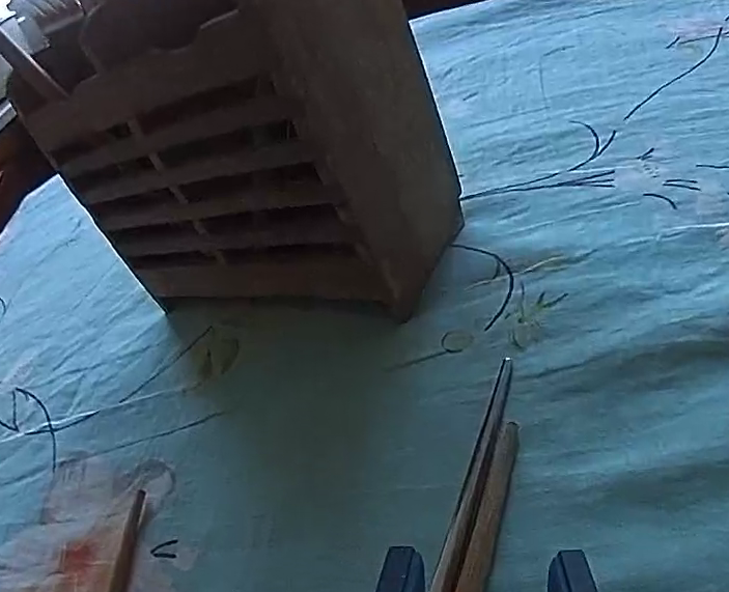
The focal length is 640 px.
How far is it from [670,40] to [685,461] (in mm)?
266

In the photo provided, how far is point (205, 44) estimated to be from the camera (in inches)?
6.47

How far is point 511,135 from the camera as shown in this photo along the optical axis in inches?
10.89

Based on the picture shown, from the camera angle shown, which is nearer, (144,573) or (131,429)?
(144,573)

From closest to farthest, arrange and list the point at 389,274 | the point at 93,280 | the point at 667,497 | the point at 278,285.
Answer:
the point at 667,497, the point at 389,274, the point at 278,285, the point at 93,280

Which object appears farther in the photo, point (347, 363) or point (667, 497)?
point (347, 363)

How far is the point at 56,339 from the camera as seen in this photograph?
32.2cm

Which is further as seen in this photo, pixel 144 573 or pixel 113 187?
pixel 113 187

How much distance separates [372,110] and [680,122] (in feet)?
0.450

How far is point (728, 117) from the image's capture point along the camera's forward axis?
0.753 ft

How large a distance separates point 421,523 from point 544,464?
0.034 m

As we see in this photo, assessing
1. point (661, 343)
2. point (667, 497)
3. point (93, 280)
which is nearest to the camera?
point (667, 497)

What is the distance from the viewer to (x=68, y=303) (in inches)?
13.71

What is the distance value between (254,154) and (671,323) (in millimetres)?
131

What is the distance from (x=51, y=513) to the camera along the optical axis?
0.219 m

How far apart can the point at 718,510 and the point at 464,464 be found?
0.066 metres

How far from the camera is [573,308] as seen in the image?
18.4 centimetres

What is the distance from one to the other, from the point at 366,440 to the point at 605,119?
0.177 meters

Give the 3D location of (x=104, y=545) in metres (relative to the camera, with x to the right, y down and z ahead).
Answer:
(-0.092, 0.080, 0.194)

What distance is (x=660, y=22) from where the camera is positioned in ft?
1.073

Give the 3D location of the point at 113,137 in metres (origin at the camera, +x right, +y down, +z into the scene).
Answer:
(-0.090, -0.058, 0.211)

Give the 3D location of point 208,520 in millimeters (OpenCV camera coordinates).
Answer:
(-49, 66, 183)

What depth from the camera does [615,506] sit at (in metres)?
0.133
